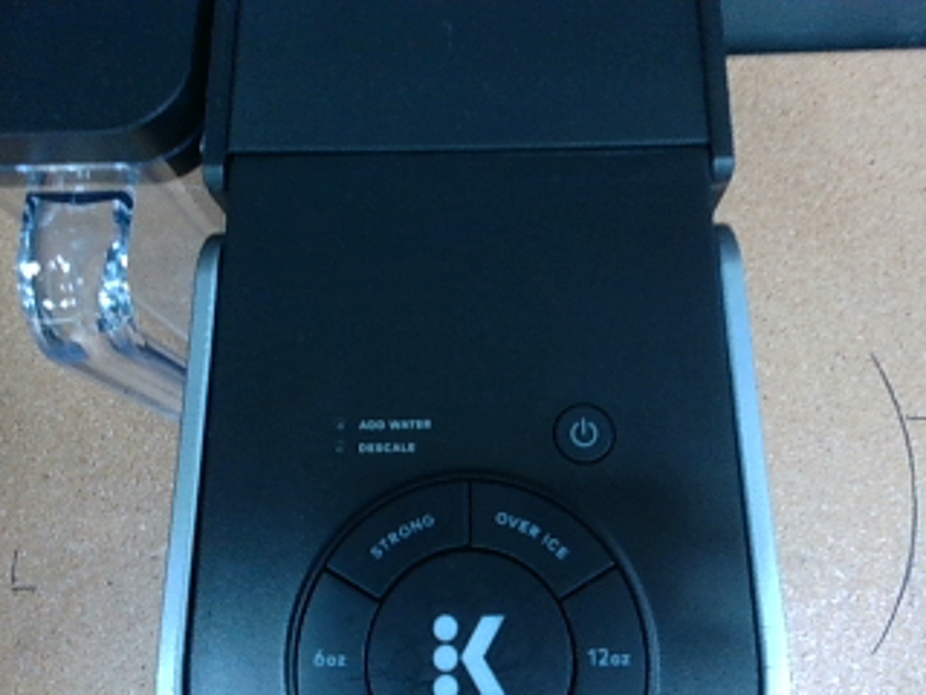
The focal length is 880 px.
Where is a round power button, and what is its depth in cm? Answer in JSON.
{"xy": [583, 432], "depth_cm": 18.0}
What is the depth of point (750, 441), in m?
0.179
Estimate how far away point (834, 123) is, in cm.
53.7
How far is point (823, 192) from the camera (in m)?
0.524
